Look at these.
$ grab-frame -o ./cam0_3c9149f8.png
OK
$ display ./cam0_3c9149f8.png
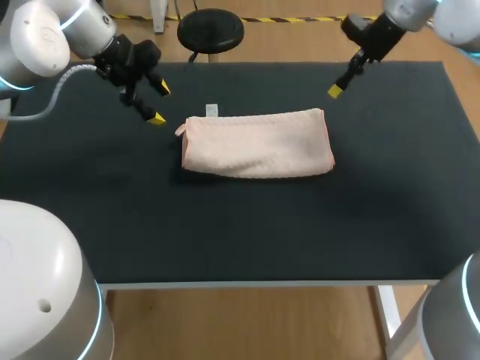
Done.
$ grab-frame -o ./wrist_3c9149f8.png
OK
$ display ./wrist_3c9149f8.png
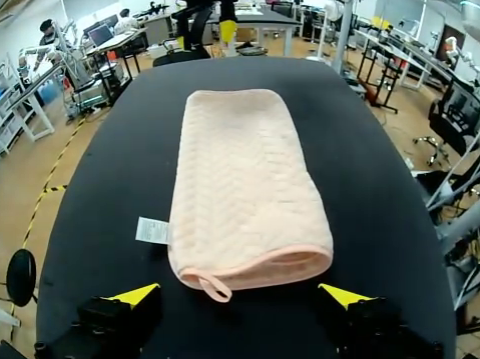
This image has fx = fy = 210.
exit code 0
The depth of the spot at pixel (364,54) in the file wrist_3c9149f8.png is 187.8 centimeters.
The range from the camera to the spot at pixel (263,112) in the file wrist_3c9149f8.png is 34.9 centimeters.
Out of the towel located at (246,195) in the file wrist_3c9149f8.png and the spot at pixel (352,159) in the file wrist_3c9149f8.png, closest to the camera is the towel located at (246,195) in the file wrist_3c9149f8.png.
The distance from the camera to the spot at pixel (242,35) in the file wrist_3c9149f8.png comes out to 266.4 centimeters.
